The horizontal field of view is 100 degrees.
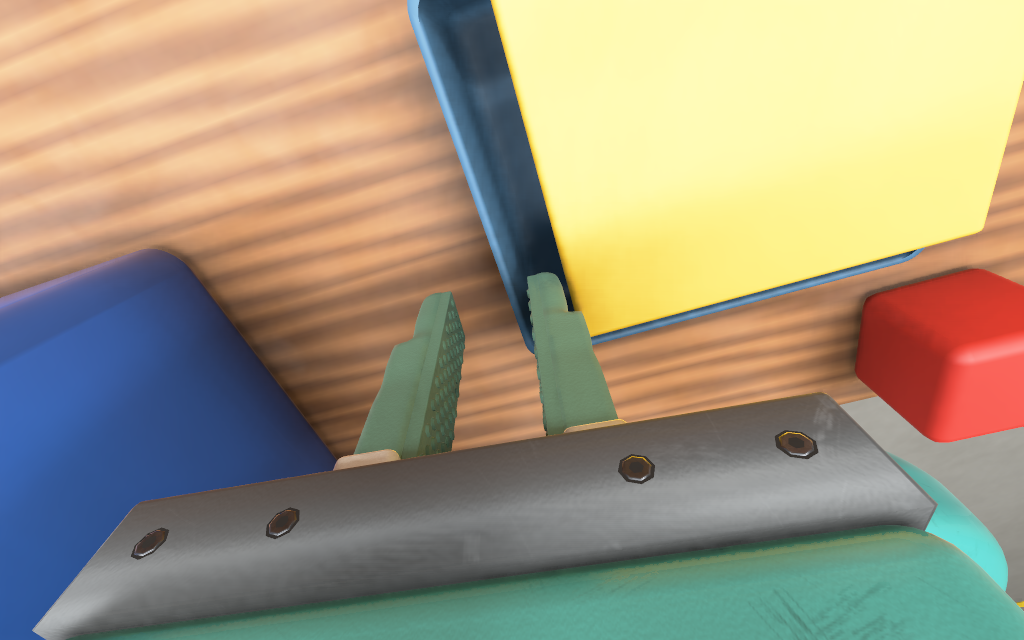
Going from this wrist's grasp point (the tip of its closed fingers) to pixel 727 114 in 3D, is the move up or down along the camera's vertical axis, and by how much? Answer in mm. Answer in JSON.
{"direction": "up", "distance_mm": 51}

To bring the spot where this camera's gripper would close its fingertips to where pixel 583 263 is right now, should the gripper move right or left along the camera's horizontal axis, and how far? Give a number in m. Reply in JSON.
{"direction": "right", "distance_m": 0.029}

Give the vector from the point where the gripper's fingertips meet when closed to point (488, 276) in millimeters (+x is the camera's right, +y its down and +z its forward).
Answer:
(-4, -14, 31)

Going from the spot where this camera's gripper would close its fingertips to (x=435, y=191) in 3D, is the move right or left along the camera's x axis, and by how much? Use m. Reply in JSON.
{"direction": "left", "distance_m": 0.023}

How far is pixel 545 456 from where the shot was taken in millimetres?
62

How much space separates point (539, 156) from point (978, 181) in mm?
130

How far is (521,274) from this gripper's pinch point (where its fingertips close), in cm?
2.1

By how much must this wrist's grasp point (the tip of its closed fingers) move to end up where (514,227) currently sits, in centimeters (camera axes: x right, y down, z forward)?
(0.7, -3.1, 1.4)

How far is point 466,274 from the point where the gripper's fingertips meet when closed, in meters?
0.037

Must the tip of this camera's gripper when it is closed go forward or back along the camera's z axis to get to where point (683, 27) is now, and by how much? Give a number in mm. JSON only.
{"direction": "back", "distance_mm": 48}

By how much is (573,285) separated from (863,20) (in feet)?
0.319

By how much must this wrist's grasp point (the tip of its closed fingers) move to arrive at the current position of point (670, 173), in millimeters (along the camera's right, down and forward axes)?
(51, -37, -30)

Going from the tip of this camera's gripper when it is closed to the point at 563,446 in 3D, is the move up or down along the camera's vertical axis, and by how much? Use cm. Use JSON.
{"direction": "down", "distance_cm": 2.3}

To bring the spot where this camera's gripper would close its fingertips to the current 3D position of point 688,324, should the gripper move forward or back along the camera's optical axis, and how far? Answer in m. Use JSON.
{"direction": "forward", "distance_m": 0.047}

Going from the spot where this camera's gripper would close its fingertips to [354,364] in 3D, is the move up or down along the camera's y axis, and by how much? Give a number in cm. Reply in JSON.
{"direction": "down", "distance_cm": 2.6}

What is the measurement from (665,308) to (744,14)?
3.21 inches

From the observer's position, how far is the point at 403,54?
142 mm

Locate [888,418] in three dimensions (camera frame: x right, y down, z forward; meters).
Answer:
(1.247, 0.326, 1.426)

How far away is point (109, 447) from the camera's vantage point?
0.122 m

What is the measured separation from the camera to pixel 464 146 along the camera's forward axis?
4.87 inches
